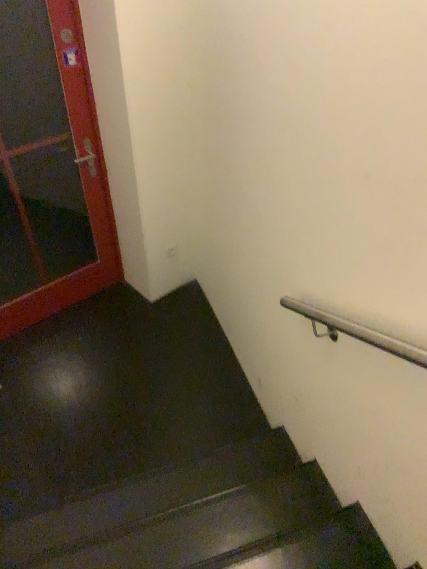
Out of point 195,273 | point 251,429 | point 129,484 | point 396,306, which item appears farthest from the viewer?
point 195,273

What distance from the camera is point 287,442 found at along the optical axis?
221cm

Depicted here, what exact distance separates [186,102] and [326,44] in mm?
1424

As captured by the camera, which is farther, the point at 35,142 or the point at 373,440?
the point at 35,142

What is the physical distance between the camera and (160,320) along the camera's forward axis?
3.04m

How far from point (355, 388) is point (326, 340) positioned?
0.20 metres

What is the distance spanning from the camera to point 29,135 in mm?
3473

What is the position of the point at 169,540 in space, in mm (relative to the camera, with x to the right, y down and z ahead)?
(-159, 953, 1726)

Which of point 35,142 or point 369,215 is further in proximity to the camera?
point 35,142

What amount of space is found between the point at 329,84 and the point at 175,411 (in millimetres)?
1830

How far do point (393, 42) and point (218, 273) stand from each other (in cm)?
186

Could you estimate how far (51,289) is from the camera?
3.03 m

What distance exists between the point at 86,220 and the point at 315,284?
218 centimetres

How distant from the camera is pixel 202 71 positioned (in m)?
2.29

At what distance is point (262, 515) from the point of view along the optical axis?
1.76 meters

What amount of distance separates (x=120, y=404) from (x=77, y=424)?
24 centimetres

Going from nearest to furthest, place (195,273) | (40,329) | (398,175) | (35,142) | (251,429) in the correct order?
(398,175), (251,429), (35,142), (40,329), (195,273)

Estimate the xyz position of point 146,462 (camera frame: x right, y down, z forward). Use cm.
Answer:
(-31, 87, 224)

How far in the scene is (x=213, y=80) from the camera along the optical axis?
7.01 feet

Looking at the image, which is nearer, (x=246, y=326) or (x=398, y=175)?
(x=398, y=175)

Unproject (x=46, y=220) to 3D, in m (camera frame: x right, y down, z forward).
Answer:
(-1.33, -0.47, 3.79)

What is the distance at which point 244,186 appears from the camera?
206 cm

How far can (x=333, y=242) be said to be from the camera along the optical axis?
4.75 feet
